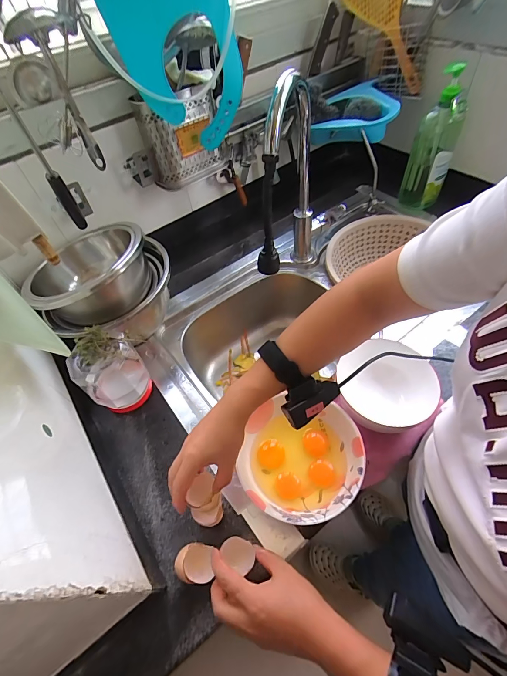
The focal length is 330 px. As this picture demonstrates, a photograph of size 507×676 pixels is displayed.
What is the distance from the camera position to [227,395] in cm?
39.4

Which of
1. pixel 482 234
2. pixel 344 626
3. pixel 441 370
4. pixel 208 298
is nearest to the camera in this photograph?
pixel 482 234

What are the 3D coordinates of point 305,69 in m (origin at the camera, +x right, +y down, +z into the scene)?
(0.128, -0.664, 0.808)

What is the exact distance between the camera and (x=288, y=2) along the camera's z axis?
30.57 inches

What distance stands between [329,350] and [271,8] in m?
0.861

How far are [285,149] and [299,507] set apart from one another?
2.960 feet

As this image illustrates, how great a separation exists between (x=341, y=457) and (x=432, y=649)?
0.705 feet

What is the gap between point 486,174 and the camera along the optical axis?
877mm

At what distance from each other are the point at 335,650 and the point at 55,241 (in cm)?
80.7

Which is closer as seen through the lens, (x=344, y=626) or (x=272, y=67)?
(x=344, y=626)

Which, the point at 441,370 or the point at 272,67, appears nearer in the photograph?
the point at 441,370

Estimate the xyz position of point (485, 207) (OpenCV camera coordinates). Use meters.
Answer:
(0.180, -0.101, 0.253)

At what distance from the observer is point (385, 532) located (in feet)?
3.601

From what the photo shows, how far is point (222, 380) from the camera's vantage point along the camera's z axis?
2.718 feet

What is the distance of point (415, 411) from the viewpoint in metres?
0.513

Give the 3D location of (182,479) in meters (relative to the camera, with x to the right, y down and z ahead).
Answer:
(-0.085, 0.170, 0.392)

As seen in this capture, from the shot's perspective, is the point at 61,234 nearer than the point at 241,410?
No

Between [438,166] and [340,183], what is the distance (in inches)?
16.79

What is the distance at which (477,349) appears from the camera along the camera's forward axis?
10.34 inches

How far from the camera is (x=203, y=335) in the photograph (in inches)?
34.02

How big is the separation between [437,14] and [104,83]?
0.741 m

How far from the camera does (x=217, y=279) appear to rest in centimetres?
79.6

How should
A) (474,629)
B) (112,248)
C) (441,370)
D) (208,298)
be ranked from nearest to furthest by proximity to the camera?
(474,629), (441,370), (112,248), (208,298)
